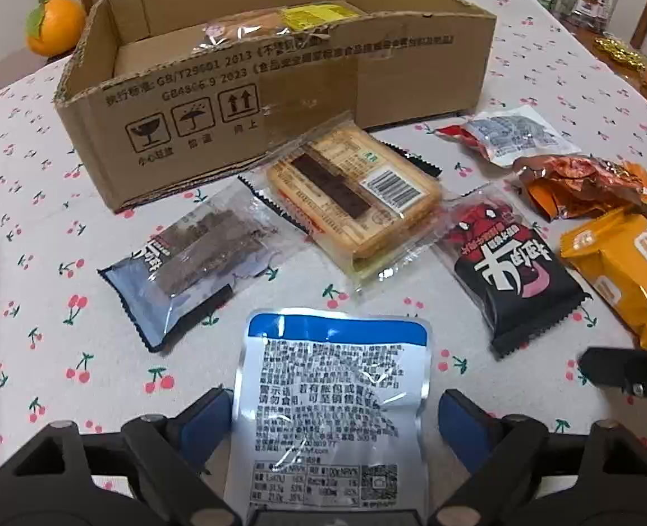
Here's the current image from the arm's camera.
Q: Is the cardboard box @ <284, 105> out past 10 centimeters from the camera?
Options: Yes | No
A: Yes
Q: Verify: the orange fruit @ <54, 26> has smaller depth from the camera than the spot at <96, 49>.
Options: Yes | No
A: No
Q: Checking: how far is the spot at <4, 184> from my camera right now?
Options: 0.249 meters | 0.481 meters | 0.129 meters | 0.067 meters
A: 0.249 meters
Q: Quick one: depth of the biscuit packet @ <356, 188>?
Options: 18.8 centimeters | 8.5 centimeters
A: 18.8 centimeters
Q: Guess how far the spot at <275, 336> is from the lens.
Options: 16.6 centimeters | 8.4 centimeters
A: 16.6 centimeters
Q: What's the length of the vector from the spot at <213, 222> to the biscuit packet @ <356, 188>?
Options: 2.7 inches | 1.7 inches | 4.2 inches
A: 2.7 inches
